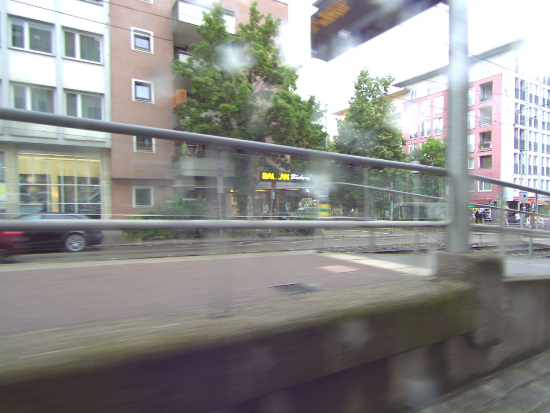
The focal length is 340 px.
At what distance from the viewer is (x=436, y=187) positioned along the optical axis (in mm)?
2937

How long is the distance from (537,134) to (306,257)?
5572 centimetres

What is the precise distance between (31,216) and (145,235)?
15243 mm

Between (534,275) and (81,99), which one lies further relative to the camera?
(534,275)

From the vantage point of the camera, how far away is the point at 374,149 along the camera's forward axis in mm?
29251

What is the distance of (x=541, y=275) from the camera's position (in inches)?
143

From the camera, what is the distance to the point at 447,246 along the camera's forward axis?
9.65 feet

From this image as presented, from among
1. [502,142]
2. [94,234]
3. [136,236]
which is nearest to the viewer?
[94,234]

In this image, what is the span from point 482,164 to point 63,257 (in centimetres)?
4888

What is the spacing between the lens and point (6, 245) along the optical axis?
8.46 m

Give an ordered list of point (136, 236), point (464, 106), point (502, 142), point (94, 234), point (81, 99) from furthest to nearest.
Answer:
point (502, 142), point (136, 236), point (94, 234), point (464, 106), point (81, 99)

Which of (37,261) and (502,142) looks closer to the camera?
(37,261)

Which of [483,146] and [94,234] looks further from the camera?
[483,146]

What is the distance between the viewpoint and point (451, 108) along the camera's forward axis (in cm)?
294

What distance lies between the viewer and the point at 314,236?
4438mm

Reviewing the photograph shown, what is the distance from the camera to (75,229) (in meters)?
11.9

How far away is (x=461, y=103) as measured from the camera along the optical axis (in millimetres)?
2880

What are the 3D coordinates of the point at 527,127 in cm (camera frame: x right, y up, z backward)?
(3261, 976, -4582)

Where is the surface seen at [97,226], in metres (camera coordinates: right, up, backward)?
(-6.69, -0.75, -12.39)

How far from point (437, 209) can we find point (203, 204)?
81.0 inches

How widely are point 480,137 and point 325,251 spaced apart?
5115 cm

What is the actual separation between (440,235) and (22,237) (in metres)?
9.92

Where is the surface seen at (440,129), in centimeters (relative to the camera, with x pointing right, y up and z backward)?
(137, 61, -290)
